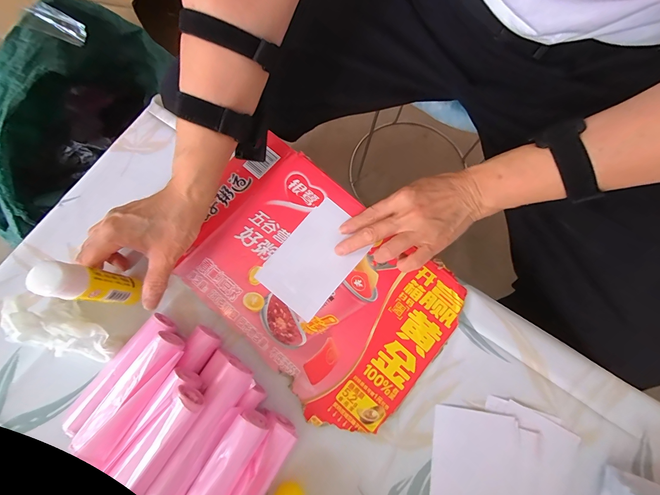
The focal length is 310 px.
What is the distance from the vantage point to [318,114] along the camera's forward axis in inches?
17.50

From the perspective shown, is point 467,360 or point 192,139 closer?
point 192,139

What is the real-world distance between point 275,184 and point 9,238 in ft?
1.35

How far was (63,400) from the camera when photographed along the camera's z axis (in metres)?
0.30

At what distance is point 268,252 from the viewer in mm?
347

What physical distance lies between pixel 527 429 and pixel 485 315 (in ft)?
0.38

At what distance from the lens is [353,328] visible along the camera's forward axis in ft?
1.08

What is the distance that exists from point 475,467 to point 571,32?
401mm

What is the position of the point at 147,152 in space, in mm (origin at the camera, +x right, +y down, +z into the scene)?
(-223, -116, 373)

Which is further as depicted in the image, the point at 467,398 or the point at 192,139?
the point at 467,398

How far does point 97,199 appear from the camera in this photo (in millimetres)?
356

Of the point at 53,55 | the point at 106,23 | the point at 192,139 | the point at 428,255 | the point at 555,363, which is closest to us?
the point at 192,139

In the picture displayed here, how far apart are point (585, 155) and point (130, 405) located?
0.43m

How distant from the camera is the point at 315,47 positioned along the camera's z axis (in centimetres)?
40.0

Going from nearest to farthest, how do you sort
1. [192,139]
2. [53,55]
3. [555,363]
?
[192,139] → [555,363] → [53,55]

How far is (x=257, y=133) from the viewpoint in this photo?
0.31 m

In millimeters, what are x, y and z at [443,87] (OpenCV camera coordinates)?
(145, -204, 390)

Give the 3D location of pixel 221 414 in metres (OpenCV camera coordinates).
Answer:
(-0.095, 0.147, 0.269)

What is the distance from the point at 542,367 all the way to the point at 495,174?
0.21m

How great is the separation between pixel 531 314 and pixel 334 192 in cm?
34.4

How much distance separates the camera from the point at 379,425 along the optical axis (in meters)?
0.30

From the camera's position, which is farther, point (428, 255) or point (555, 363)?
point (555, 363)

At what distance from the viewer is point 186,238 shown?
29.2 cm
